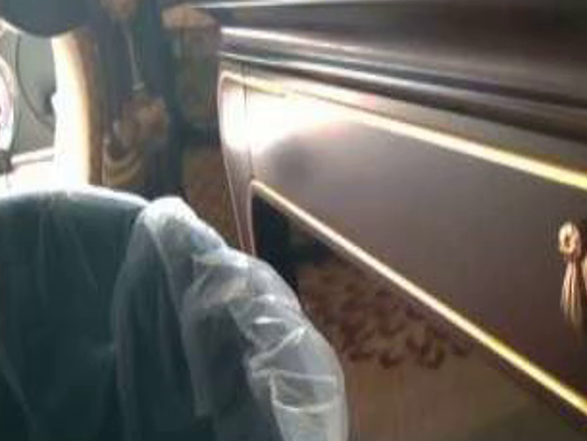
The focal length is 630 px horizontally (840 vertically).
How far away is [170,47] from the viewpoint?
1.197 m

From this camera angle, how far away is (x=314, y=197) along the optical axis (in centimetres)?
62.1

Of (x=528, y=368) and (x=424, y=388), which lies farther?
(x=424, y=388)

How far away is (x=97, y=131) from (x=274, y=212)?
52.8 centimetres

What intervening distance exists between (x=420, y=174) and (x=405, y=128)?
0.029 meters

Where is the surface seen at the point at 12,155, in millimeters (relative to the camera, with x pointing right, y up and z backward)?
(-1206, 208, -2710)

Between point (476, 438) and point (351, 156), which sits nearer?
point (351, 156)

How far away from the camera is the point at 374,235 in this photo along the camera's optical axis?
0.520m

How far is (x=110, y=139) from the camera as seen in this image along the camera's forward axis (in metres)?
1.173

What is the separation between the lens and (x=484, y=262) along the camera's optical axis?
0.394 meters

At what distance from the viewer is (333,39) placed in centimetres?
52.3

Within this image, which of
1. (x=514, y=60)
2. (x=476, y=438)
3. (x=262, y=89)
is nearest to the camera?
(x=514, y=60)

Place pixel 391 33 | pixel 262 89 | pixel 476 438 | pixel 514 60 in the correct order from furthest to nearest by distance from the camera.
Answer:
pixel 476 438, pixel 262 89, pixel 391 33, pixel 514 60

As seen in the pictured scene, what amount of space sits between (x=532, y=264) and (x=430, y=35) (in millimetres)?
127

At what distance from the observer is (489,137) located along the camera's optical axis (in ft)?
1.223

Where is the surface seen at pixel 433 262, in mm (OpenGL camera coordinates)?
(99, -23, -444)

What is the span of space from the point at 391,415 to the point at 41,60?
225.9cm

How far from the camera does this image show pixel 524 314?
36.6cm

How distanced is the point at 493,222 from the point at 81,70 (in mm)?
956

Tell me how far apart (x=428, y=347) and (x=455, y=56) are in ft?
2.436

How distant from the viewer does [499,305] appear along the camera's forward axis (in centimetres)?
38.5

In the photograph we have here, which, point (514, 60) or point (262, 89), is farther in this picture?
point (262, 89)

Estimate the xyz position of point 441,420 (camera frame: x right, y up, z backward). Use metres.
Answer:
(0.217, -0.220, -0.904)
